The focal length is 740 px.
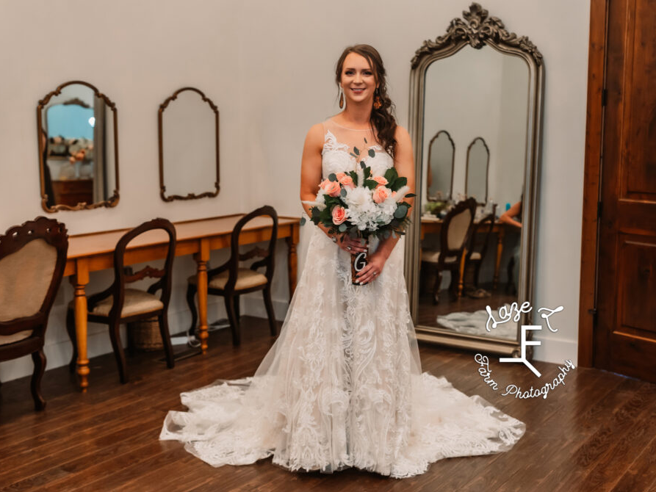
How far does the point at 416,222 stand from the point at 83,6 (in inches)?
108

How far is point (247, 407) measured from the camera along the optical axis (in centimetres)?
387

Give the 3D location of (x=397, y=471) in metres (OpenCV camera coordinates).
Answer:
(0.32, 1.02, 3.35)

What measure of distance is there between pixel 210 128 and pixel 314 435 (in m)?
3.37

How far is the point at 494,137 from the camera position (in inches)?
199

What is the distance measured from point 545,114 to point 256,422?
2826 millimetres

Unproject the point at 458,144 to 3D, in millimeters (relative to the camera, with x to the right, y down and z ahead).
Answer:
(916, -716, 5210)

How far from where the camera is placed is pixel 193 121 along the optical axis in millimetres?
5892

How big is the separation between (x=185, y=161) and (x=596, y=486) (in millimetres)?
3896

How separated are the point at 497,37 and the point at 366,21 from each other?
1.14 metres

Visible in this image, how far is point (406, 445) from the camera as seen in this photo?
349 cm

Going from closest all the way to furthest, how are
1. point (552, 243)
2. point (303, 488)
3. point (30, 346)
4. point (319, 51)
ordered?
point (303, 488)
point (30, 346)
point (552, 243)
point (319, 51)

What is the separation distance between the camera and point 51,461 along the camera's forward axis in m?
3.50

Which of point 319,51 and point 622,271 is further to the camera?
point 319,51

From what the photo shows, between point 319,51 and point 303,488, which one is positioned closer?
point 303,488

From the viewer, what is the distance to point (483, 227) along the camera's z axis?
5.16 metres

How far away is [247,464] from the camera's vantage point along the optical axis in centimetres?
346

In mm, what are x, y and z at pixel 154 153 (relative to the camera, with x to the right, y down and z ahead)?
(-1307, -701, 5611)

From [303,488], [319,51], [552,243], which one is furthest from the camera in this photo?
[319,51]

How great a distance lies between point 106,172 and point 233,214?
1.40 metres

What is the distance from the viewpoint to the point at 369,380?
3.40m

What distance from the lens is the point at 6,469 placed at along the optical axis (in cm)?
341

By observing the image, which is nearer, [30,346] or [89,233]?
[30,346]
